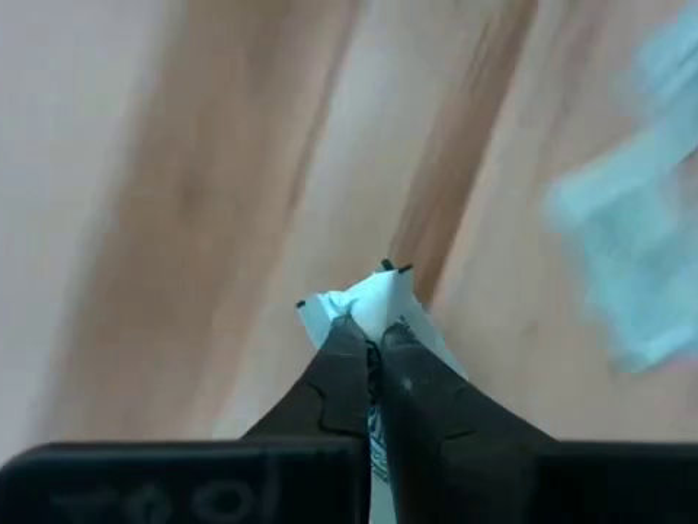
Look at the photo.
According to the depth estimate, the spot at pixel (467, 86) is 0.13 metres from the camera.
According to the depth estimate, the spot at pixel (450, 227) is 0.13 metres from the camera.
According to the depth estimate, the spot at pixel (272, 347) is 0.12 metres from the camera.
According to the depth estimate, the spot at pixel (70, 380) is 0.11 metres from the camera.
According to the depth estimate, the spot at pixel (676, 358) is 0.14 metres from the camera.
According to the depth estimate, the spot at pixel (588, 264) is 0.14 metres from the camera.
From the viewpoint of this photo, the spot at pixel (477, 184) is 0.13 metres away.
